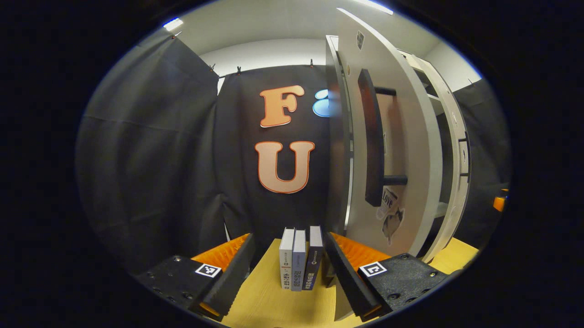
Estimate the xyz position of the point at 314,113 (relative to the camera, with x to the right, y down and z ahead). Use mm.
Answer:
(131, -333, 750)

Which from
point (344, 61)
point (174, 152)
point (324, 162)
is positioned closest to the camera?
point (344, 61)

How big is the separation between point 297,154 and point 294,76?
606mm

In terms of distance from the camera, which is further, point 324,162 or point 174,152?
point 324,162

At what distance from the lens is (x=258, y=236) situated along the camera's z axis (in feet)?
2.67

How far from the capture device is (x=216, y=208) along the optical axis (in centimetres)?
72.3

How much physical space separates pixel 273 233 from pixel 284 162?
1.630 ft

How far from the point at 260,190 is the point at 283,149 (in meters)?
0.29

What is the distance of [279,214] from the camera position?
784 millimetres

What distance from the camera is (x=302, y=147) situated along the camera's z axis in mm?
753

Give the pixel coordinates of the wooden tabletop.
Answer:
(264, 304)

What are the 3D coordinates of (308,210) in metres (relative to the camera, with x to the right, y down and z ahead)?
(0.096, 0.273, 0.748)

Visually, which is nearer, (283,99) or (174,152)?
(174,152)

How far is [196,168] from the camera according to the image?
65.7 cm

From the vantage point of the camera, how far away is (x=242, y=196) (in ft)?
2.63

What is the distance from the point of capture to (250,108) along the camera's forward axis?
2.695ft

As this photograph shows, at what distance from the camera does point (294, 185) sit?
0.76 metres

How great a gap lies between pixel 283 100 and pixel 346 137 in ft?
2.06
